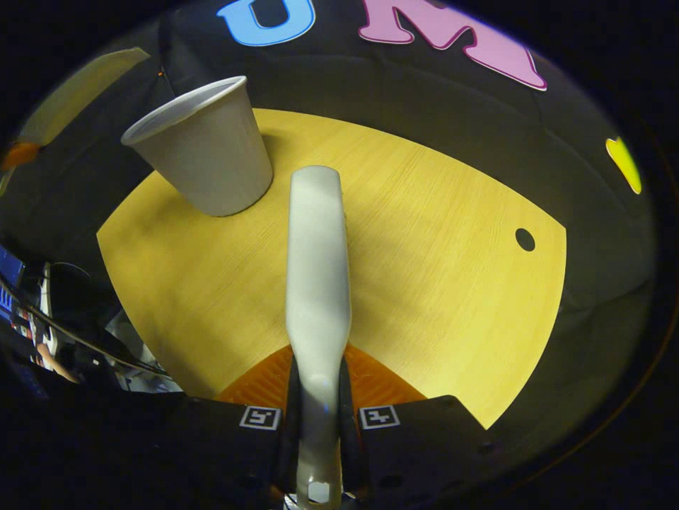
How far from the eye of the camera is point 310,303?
110 millimetres

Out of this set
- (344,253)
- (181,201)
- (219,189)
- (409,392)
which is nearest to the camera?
(409,392)

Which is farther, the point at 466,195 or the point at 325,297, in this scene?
the point at 466,195

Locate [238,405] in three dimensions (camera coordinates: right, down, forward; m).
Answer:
(-0.037, 0.066, 0.062)

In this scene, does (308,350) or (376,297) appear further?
(376,297)

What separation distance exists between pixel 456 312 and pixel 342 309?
23.5cm

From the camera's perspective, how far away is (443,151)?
1.283 ft

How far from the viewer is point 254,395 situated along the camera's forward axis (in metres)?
0.078

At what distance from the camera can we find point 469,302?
0.276 meters

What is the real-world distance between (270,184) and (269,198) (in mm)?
36

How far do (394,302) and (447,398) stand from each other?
0.711 ft

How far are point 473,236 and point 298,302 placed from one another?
31.5 cm

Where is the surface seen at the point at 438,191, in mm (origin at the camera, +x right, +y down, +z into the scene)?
(170, -122, 348)

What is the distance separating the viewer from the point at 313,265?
117 millimetres

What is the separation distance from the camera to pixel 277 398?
0.256 ft

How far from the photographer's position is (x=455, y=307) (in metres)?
0.276

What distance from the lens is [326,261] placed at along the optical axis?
118 millimetres

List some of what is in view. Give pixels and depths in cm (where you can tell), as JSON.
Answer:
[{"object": "garbage bin", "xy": [203, 149]}, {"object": "broom", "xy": [318, 283], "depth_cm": 11.4}]
